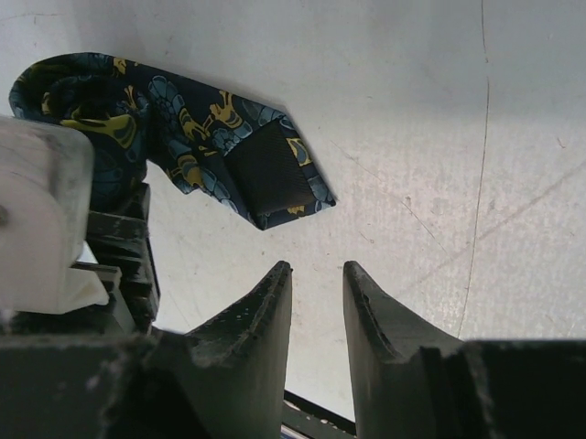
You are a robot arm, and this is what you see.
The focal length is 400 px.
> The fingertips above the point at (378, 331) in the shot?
Yes.
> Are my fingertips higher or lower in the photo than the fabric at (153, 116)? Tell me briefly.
The fingertips are lower in the photo.
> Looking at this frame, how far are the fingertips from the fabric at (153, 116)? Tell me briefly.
Distance from the fingertips to the fabric: 15.8 centimeters.
